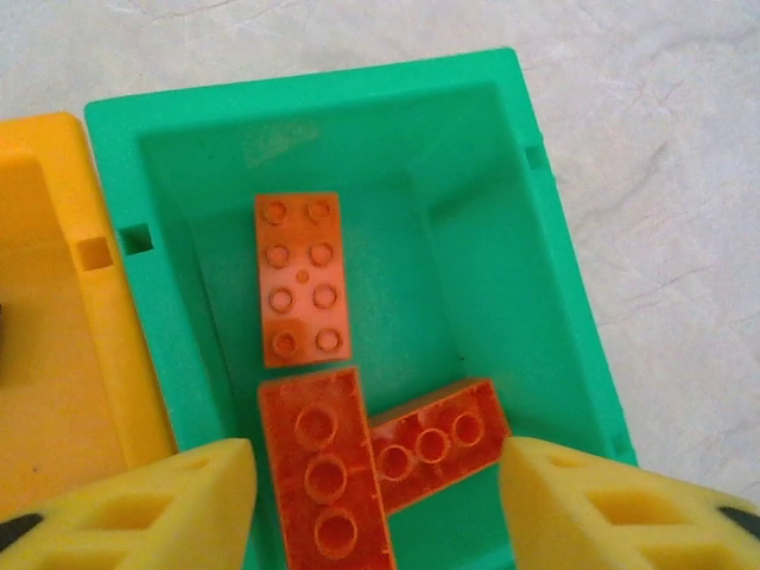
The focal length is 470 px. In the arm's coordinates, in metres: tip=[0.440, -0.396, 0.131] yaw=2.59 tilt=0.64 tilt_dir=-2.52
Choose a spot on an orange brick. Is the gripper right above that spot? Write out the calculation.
Orange brick: pixel (299, 238)
Spot straight below the gripper: (327, 421)
Gap right in the image ≈ -0.007 m
Gap up in the image ≈ 0.064 m
Image right, in the arm's axes = (cos(yaw), sin(yaw)) = (cos(2.59), sin(2.59)) = (-0.852, 0.524)
Image up, in the arm's axes = (-sin(yaw), cos(yaw)) = (-0.524, -0.852)
Move = gap right × image right + gap up × image up = -0.007 × (-0.852, 0.524) + 0.064 × (-0.524, -0.852) = (-0.028, -0.058) m
Goal = tip + move = (0.440, -0.396) + (-0.028, -0.058) = (0.412, -0.454) m
Length of the move = √((-0.028)² + (-0.058)²) = 0.064 m
Lined up (within 0.02 m)? 0.064 ≥ 0.02, so no
